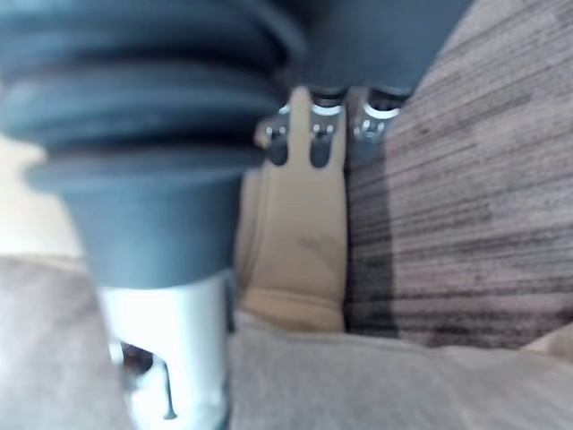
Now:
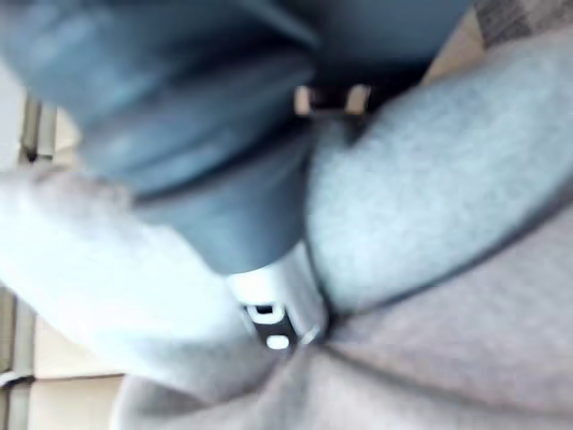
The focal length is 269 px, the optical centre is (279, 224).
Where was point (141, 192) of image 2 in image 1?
moved
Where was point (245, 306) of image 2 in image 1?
on the gripper
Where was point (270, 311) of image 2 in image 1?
moved
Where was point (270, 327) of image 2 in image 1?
moved
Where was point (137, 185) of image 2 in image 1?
moved
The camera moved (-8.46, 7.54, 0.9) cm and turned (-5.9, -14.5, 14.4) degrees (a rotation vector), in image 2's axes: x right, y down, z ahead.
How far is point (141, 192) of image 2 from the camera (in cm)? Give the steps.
Match in image 1: it moved, so can't triangulate
Depth by eye ~ 5.3 cm
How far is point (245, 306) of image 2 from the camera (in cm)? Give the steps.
Match in image 1: it moves with the camera, so can't triangulate
Depth by eye ~ 6.7 cm
